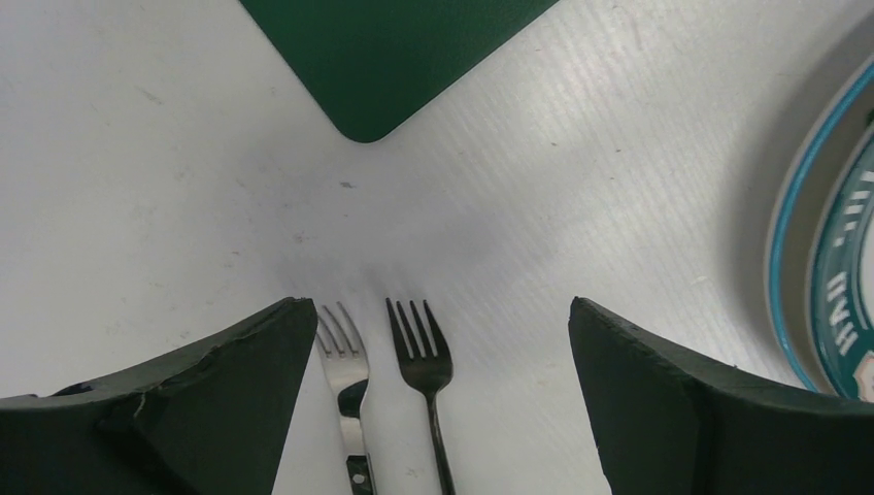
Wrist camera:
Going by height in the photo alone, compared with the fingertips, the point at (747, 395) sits lower.
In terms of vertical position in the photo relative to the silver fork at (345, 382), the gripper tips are further up.
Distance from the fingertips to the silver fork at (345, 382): 10.4 cm.
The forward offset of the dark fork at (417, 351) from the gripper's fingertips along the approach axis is 2.7 cm.
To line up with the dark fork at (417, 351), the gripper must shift left.
